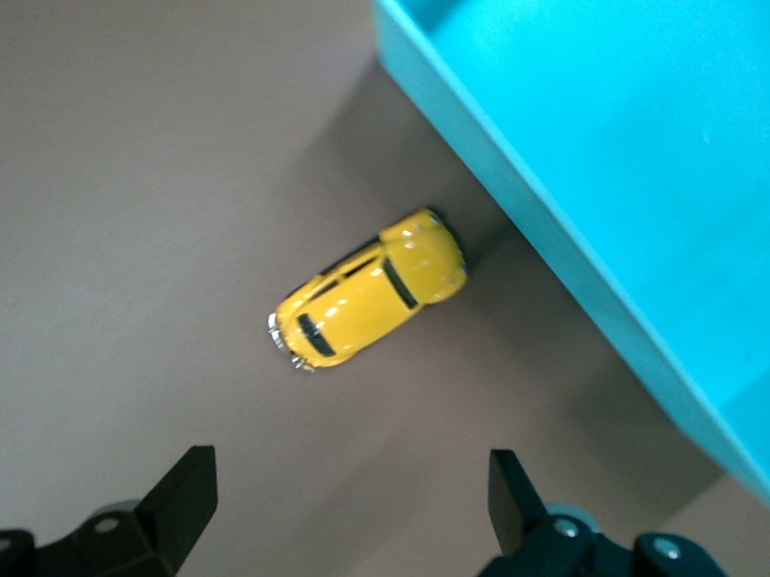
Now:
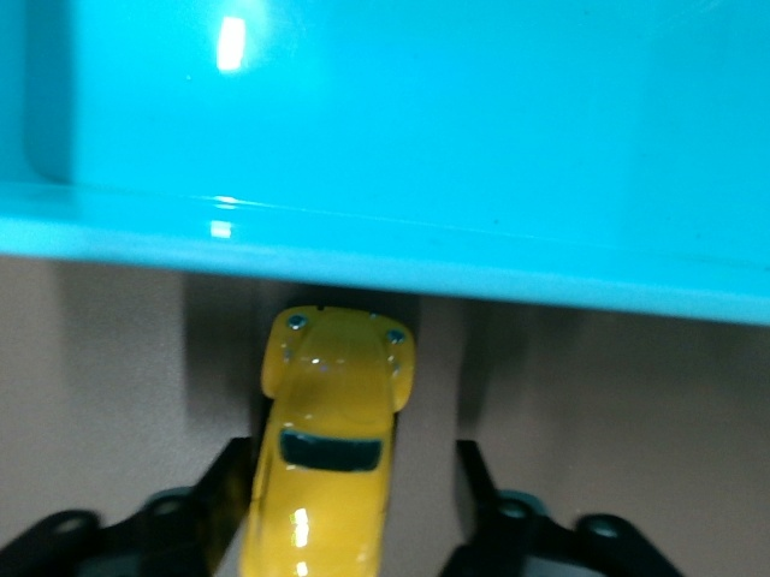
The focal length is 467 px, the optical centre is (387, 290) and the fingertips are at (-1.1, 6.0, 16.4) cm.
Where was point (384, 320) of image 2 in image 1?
[462, 258]
